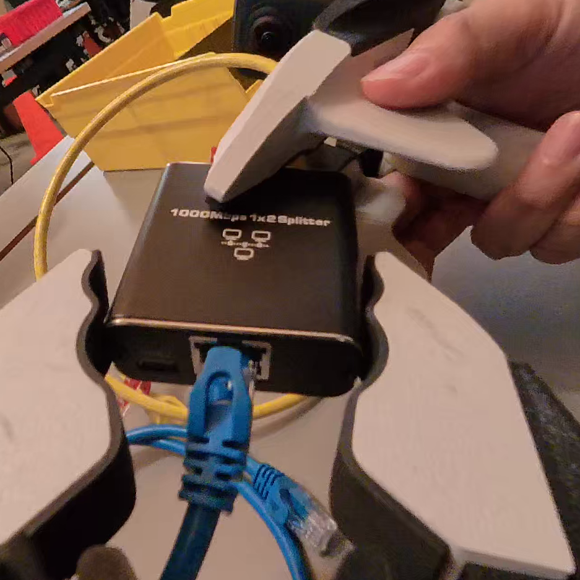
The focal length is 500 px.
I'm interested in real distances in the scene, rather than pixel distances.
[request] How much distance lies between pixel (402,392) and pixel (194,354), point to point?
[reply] 0.043 m
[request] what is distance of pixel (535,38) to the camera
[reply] 0.153 m
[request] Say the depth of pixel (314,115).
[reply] 0.123 m
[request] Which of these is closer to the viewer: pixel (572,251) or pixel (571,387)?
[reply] Pixel (572,251)
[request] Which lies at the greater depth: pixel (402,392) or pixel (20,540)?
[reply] Pixel (402,392)
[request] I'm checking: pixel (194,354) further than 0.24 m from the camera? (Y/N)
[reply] N
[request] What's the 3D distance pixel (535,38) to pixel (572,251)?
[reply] 0.065 m
